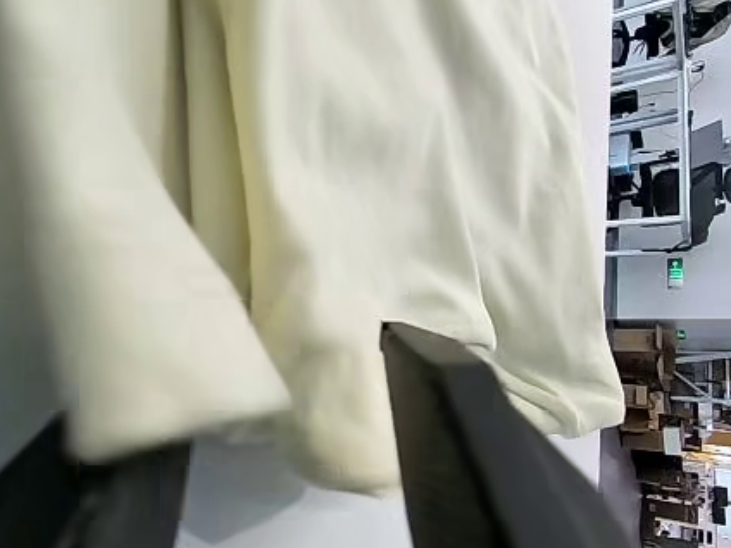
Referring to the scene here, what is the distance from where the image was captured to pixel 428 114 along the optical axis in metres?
0.185

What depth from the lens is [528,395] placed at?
9.49 inches

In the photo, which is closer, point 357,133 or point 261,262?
point 261,262

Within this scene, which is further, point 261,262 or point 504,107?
point 504,107

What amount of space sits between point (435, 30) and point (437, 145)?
49mm

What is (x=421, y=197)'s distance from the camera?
18.0cm

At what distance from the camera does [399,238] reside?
16.8 centimetres

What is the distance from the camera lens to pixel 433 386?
0.242 feet

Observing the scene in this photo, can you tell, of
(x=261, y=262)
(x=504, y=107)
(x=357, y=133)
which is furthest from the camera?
(x=504, y=107)

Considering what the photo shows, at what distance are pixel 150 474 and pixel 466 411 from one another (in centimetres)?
4.1

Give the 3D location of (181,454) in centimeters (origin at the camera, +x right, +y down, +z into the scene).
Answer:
(-2.5, 2.5, 6.8)

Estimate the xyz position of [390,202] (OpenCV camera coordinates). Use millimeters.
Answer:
(7, -22, 165)

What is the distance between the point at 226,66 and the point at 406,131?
77 mm

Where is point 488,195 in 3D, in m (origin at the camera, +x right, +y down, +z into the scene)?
(0.049, -0.032, 0.224)

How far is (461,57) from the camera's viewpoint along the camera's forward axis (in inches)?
8.32

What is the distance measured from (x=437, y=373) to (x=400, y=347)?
1.1cm

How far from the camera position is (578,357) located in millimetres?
269

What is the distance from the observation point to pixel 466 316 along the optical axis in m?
0.188

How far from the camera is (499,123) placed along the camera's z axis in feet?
0.738

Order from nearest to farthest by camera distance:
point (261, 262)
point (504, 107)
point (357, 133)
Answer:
point (261, 262) → point (357, 133) → point (504, 107)

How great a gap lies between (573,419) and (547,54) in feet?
0.601

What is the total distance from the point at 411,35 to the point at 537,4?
12.3 cm
